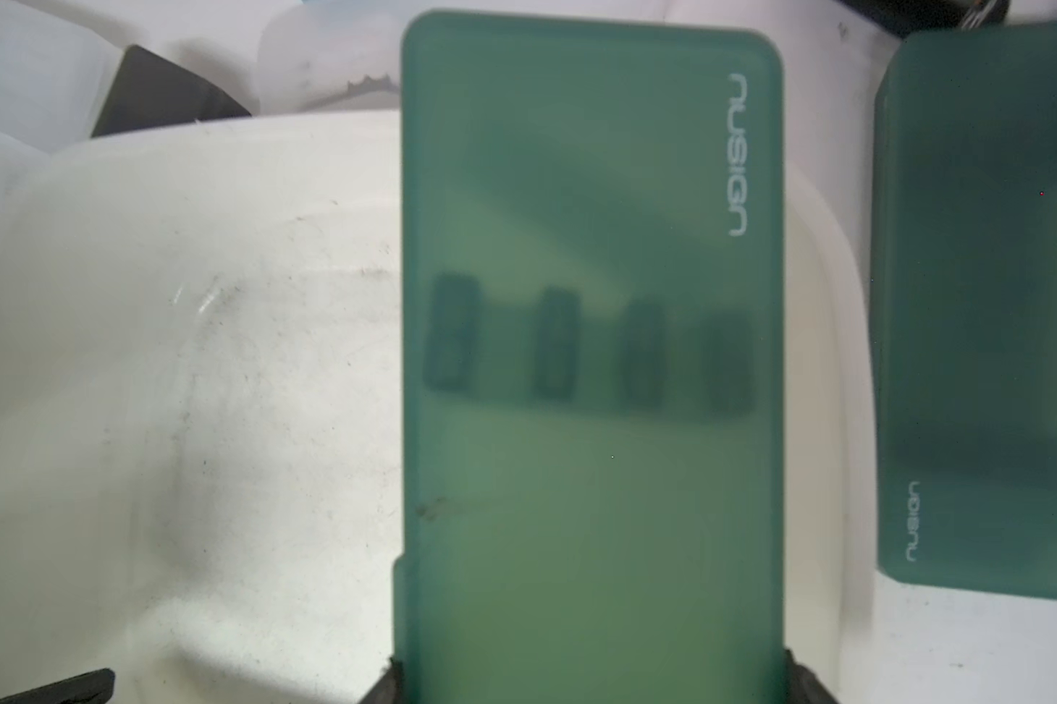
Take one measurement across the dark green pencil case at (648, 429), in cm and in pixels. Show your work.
True size ≈ 6.3 cm
Endpoints: (402, 431), (782, 429)
Apparent size = √((782 − 402)² + (431 − 429)²) = 380 px
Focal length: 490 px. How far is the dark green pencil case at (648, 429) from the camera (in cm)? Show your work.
Depth = focal length × true size / apparent size = 490 × 6.3 / 380 = 8.1 cm
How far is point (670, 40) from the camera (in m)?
0.08
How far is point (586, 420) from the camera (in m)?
0.08
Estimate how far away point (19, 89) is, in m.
0.32
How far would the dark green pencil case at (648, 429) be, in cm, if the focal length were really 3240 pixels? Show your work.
Depth = focal length × true size / apparent size = 3240 × 6.3 / 380 = 53.7 cm
